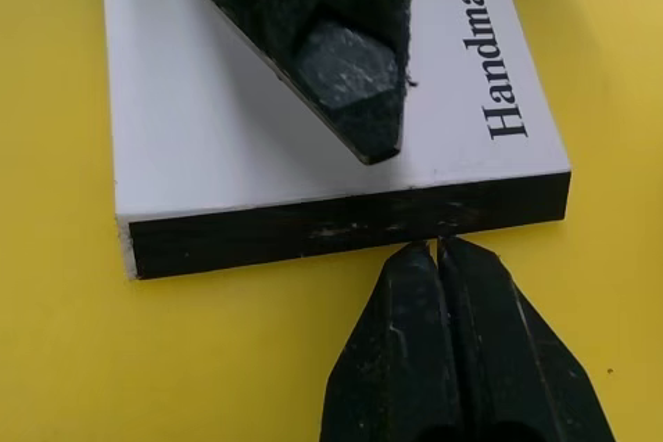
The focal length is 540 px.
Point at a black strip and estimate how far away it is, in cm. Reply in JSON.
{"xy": [172, 247], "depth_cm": 8.8}
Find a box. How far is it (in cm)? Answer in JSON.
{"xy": [233, 178], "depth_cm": 9.0}
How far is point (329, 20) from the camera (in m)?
0.072
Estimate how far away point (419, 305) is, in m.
0.075
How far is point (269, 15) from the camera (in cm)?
7.0
